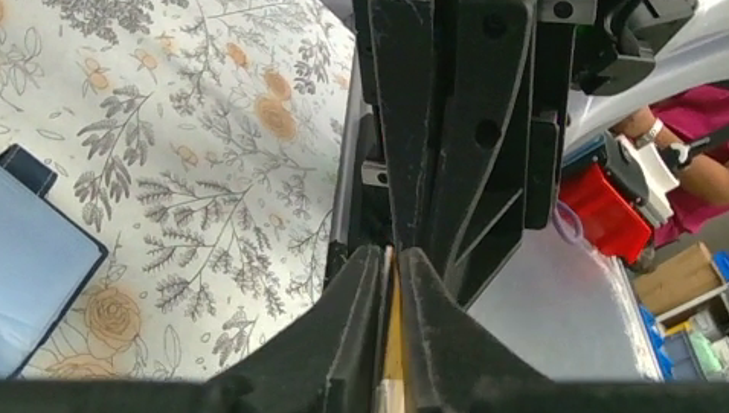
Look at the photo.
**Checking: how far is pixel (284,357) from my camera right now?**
8.5 centimeters

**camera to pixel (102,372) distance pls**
27.5 centimeters

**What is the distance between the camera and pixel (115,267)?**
30.7 centimeters

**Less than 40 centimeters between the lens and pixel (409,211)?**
yes

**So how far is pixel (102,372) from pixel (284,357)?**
21.9 centimeters

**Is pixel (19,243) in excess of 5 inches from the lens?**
yes

